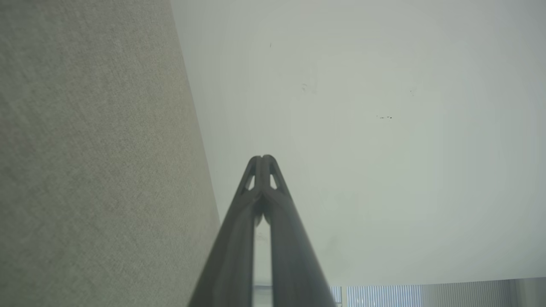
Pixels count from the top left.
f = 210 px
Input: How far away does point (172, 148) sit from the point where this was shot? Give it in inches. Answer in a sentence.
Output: The depth of point (172, 148) is 11.1 in.
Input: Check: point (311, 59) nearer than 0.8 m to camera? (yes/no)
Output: yes
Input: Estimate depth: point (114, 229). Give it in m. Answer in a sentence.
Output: Looking through the camera, point (114, 229) is about 0.179 m away.
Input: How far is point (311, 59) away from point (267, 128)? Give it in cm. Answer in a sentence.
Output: A straight line from point (311, 59) to point (267, 128) would be 22.8 cm long.
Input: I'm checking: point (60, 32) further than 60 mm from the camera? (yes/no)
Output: yes
